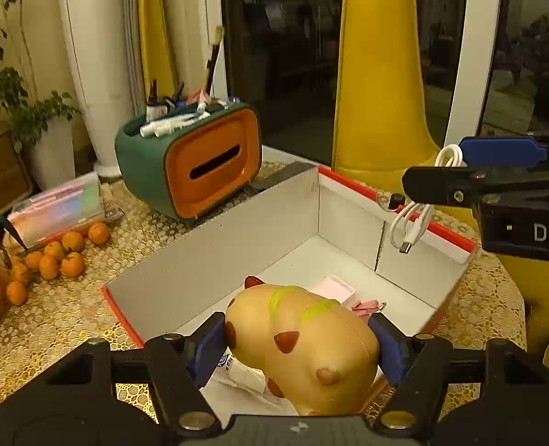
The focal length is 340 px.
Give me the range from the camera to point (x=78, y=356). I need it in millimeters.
81 millimeters.
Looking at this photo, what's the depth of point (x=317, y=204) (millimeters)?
431 millimeters.
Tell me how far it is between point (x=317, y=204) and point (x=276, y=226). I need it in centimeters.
6.9 centimeters.
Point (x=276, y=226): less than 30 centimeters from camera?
No.
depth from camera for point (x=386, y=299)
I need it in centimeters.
37.4 centimeters.
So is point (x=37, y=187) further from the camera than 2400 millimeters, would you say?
No.
